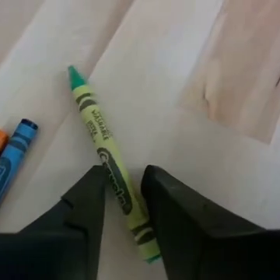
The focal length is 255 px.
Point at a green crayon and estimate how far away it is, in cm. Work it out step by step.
Location: (111, 160)
Edge pixels: (72, 65), (154, 259)
Span in pixels = sqrt((154 - 72)^2 + (259 - 65)^2) = 211 px
True span: about 6.8 cm
Depth = focal length * true span / span in pixels = 255 * 6.8 / 211 = 8.2 cm
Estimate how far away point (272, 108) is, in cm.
8.4
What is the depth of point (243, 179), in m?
0.077
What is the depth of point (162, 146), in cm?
8.1
